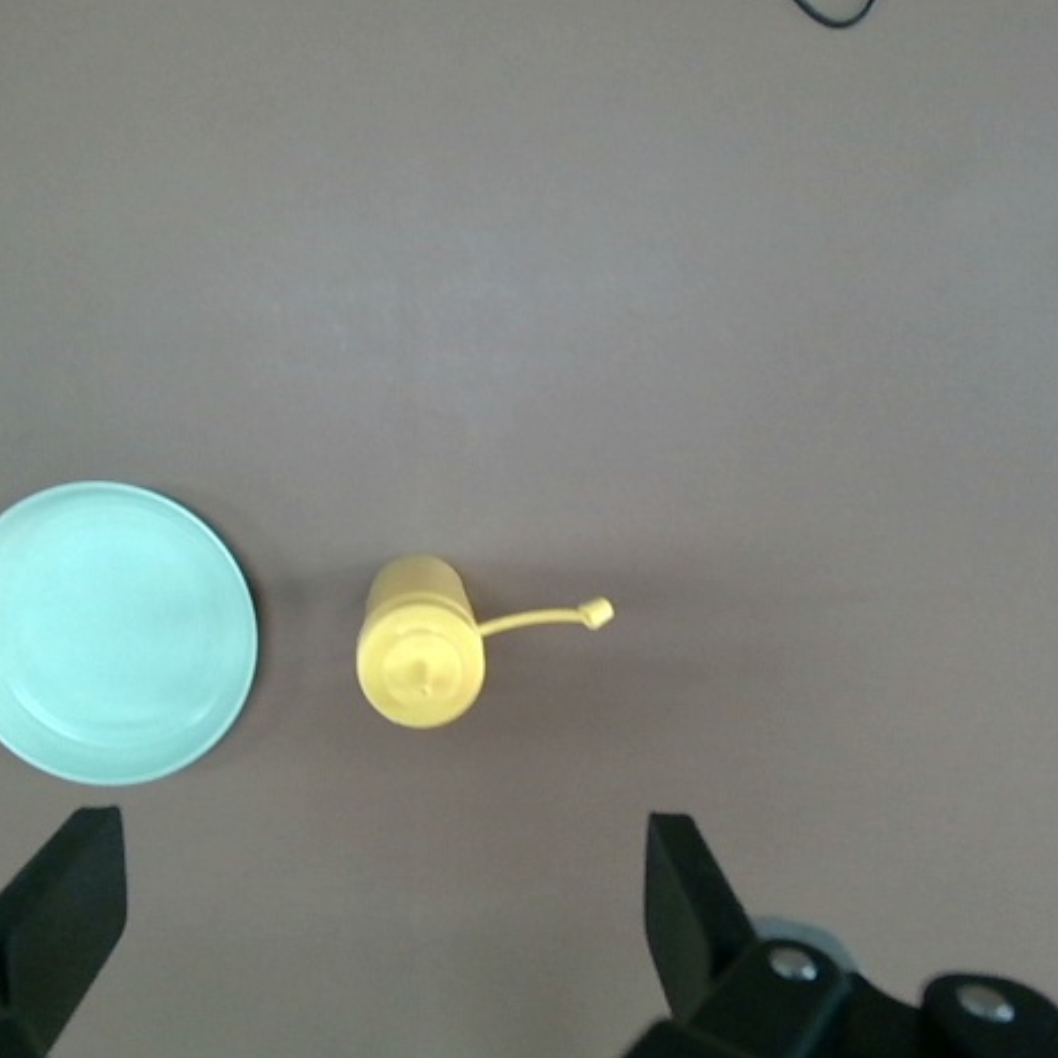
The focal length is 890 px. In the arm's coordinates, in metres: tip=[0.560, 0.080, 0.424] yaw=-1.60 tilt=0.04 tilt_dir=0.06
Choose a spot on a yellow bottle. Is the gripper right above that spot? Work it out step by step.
Yellow bottle: pixel (417, 658)
Where the gripper would land: (429, 570)
Error right in the picture ≈ -0.004 m
Error up in the picture ≈ -0.028 m
Picture right, in the arm's axes = (cos(yaw), sin(yaw)) = (cos(-1.60), sin(-1.60)) = (-0.029, -1.000)
Picture up, in the arm's axes = (-sin(yaw), cos(yaw)) = (1.000, -0.029)
Move = error right · picture right + error up · picture up = -0.004 · (-0.029, -1.000) + (-0.028) · (1.000, -0.029) = (-0.028, 0.005) m
Goal = tip + move = (0.560, 0.080) + (-0.028, 0.005) = (0.532, 0.085) m
Length of the move = √((-0.028)² + 0.005²) = 0.028 m
Lined up (within 0.02 m)? 0.028 ≥ 0.02, so no
